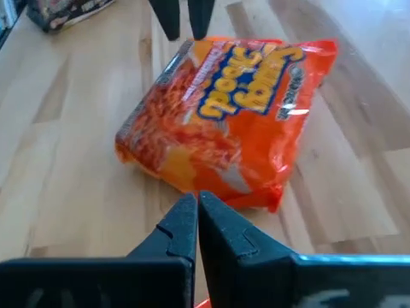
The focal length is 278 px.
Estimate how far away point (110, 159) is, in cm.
22.1
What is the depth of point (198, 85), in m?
0.195
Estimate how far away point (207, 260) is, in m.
0.084
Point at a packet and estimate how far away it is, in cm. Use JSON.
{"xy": [230, 116], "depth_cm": 17.3}
